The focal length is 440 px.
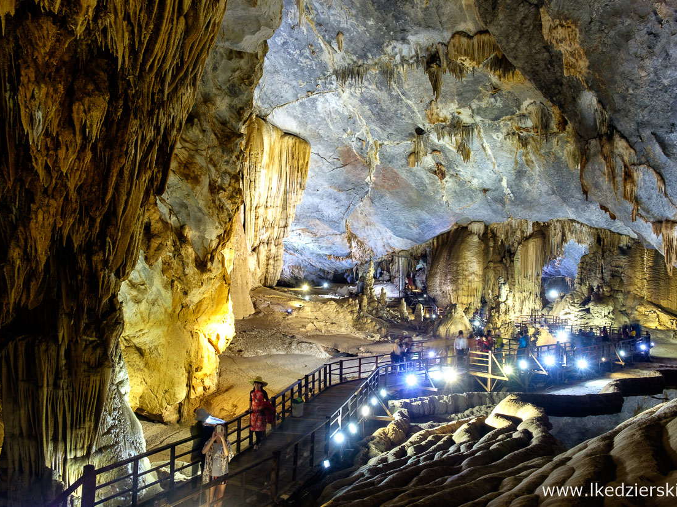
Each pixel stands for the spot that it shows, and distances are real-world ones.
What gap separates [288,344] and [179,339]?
6.24 m

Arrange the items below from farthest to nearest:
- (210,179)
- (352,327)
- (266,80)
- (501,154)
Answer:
(352,327) → (501,154) → (266,80) → (210,179)

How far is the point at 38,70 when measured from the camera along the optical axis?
14.3 ft

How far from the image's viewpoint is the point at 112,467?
4.79m

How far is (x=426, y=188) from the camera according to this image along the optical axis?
19145 millimetres

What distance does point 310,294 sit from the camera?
80.2 ft

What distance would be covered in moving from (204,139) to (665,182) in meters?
11.1

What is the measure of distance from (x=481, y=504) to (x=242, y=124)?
927cm

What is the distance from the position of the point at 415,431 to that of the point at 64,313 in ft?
24.9

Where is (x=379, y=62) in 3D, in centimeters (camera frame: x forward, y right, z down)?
(1222, 116, -537)

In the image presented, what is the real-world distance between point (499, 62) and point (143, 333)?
1099cm

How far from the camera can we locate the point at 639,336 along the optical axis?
17.2m

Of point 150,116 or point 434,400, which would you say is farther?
point 434,400

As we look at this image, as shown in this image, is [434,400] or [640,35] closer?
[640,35]

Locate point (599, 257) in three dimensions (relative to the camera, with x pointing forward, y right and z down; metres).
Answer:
(20.74, 12.69, 0.18)

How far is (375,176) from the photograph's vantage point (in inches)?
738

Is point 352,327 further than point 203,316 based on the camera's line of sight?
Yes

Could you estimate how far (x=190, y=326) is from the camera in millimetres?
11345

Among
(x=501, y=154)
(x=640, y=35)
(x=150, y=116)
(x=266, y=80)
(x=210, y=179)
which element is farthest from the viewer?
(x=501, y=154)

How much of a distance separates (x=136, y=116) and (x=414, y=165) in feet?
42.9

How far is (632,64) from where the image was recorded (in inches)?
337

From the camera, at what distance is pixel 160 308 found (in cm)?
1037

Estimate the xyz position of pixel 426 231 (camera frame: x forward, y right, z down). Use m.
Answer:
(23.26, 4.77, -1.19)
